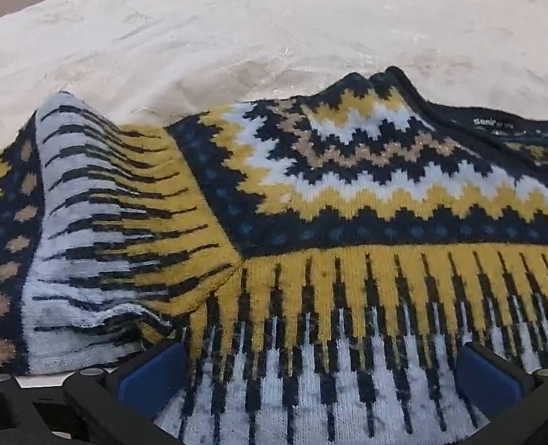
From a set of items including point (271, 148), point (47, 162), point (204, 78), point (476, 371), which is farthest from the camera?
point (204, 78)

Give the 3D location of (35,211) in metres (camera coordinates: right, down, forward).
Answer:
(-0.097, -0.006, 0.154)

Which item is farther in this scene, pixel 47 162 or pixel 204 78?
pixel 204 78

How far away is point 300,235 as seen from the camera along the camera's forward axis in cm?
15.8

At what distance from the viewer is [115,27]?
33.1 cm

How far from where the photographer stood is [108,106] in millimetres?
225

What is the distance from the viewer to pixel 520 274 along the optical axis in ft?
0.479

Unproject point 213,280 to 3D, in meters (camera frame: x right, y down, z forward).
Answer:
(-0.020, 0.019, 0.139)

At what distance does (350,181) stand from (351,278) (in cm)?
5.4

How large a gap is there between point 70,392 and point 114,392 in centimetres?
1.1

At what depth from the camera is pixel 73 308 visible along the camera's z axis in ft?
0.399

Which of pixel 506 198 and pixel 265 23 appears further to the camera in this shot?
pixel 265 23

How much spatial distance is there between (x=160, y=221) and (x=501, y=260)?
13.2cm

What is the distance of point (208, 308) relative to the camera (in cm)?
13.3

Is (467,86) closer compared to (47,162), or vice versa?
(47,162)

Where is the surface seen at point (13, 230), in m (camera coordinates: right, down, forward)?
(-0.106, 0.001, 0.151)

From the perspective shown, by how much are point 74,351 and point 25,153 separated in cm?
11.0

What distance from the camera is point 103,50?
11.42 inches

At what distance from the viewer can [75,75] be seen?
258mm

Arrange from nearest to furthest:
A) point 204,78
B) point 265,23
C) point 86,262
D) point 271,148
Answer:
1. point 86,262
2. point 271,148
3. point 204,78
4. point 265,23

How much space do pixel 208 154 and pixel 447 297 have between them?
0.120 metres

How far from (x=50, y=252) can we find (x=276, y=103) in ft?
0.461

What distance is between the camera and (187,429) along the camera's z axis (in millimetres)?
102
